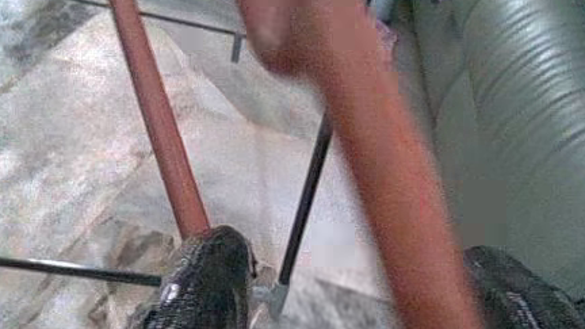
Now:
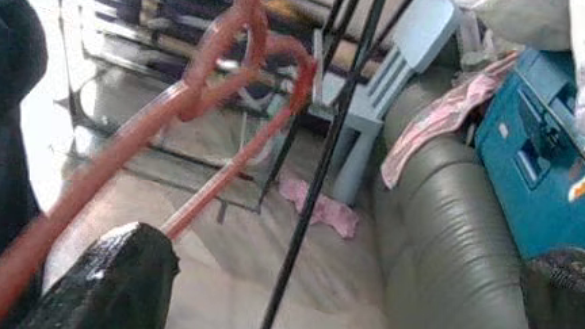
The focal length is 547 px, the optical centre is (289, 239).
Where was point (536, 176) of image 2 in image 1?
out of view
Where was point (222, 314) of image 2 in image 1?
[252, 175]
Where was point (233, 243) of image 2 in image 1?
[254, 84]
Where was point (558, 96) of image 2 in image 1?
out of view
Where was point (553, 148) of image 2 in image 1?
out of view
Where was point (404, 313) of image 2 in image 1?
[463, 158]
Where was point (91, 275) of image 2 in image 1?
on the gripper
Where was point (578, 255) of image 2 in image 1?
on the gripper
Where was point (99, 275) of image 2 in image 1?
on the gripper
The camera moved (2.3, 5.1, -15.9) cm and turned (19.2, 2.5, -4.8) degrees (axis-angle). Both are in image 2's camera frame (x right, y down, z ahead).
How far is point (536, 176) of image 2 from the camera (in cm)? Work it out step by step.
Same point in image 1: out of view, so can't triangulate
Depth ≈ 86.9 cm
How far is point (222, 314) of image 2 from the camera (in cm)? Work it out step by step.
Same point in image 1: (252, 175)
Lens distortion: small
Corrected for the turn = (252, 175) rotated by (-19.2, -2.5, 4.8) degrees = (225, 356)
Shift in y = 356 - 314 = 42 px
Pixels from centre = 356 - 239 = 117 px
Depth = (focal length · move down - pixels from centre · move ahead) / shift = (547 · 5.1 - 117 · (-15.9)) / 42 = (2789.7 - (-1860.3)) / 42 = 4650 / 42 = 110.7 cm
